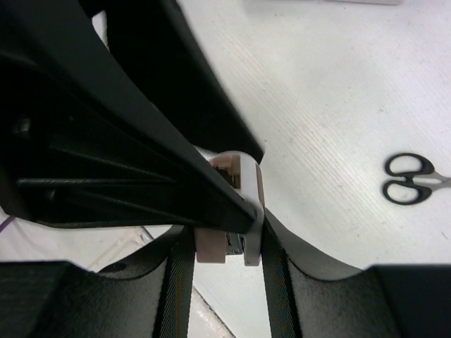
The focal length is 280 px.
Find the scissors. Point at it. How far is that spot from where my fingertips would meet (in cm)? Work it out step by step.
Where the fingertips would meet: pixel (228, 206), depth ≈ 14.9 cm
Scissors: pixel (425, 189), depth ≈ 30.5 cm
Forward = object depth − fingertip depth = 30.5 − 14.9 = 15.6 cm
Right of the fingertips ≈ 21.7 cm
Down from the fingertips ≈ 0.0 cm
Distance = √(forward² + right² + down²) = √(15.6² + 21.7² + 0.0²) = 26.7 cm
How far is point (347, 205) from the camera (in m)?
0.32
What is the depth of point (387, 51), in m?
0.30
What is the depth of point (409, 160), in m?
0.31
